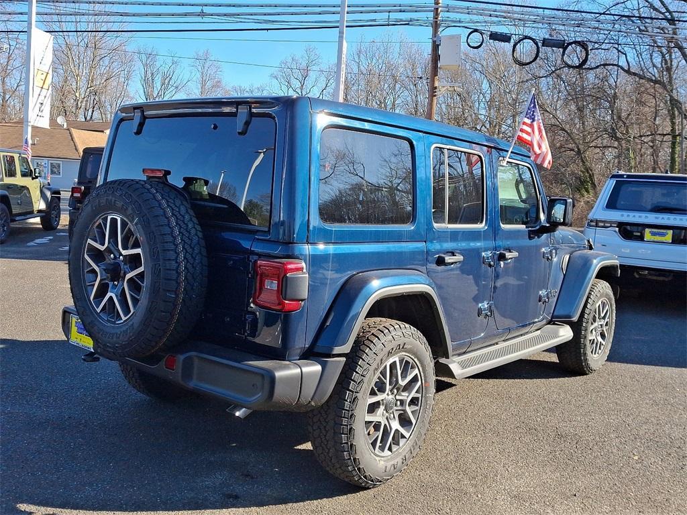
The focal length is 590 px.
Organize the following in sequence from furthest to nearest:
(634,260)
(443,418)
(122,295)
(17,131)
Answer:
(17,131) → (634,260) → (443,418) → (122,295)

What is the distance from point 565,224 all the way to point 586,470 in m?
1.94

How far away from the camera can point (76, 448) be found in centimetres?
344

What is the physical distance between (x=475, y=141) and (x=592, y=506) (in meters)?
2.36

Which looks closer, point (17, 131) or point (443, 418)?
point (443, 418)

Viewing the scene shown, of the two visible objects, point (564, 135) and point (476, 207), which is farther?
point (564, 135)

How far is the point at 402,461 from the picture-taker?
3.27 metres

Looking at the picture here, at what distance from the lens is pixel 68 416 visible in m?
3.88

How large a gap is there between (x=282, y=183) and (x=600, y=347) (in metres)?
3.99

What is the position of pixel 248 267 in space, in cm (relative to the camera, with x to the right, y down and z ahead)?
(-47, 5, 288)

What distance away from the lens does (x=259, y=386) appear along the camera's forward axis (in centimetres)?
270

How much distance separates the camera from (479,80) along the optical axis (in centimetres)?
3212

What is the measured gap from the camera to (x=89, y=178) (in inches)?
477

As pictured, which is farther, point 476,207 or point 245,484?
point 476,207

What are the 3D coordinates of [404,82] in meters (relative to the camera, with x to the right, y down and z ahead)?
(4.05, -11.57, 38.59)

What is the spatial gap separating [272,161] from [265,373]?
40.3 inches

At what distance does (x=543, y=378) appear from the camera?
17.2 feet

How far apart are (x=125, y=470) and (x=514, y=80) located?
30660 mm

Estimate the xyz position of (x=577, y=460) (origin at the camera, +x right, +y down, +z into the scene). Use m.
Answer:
(1.46, 1.26, 3.65)

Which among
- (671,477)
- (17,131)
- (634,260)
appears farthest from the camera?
(17,131)

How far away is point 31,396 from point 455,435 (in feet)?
9.74

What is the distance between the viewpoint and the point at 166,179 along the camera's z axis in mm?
3260

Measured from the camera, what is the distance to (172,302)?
9.01 ft
